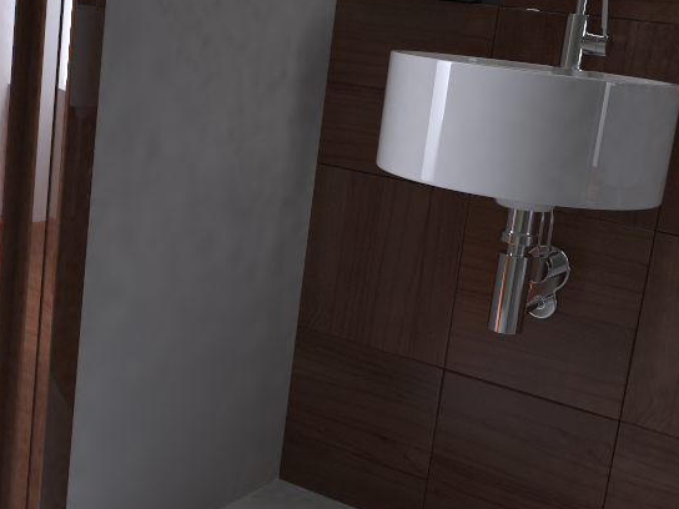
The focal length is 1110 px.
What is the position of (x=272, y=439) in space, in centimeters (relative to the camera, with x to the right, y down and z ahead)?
(-13, 36, 214)

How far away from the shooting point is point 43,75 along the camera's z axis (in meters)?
1.48

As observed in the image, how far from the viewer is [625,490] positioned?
6.03 ft

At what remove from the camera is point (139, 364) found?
1.73 meters

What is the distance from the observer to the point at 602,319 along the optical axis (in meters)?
1.82

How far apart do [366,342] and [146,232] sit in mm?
549

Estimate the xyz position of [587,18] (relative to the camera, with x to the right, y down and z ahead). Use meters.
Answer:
(0.38, -0.36, 1.71)

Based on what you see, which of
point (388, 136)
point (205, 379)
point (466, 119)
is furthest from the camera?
point (205, 379)

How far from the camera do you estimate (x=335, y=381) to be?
2097mm

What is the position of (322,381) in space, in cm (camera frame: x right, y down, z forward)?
(-3, 24, 211)

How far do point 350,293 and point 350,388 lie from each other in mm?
181

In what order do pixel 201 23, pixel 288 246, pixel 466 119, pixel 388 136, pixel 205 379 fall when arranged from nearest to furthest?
pixel 466 119, pixel 388 136, pixel 201 23, pixel 205 379, pixel 288 246

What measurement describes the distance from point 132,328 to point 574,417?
746 millimetres

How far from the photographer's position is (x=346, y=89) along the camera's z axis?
201cm

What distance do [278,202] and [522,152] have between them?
644mm

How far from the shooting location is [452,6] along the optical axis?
189 cm

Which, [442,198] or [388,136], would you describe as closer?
[388,136]

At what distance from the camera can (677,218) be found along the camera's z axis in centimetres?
174

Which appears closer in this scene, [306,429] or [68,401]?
[68,401]

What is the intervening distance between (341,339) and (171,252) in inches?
18.3

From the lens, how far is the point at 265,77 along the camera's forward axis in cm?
186

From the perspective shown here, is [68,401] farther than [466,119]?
Yes

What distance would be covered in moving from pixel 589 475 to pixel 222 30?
0.95 m
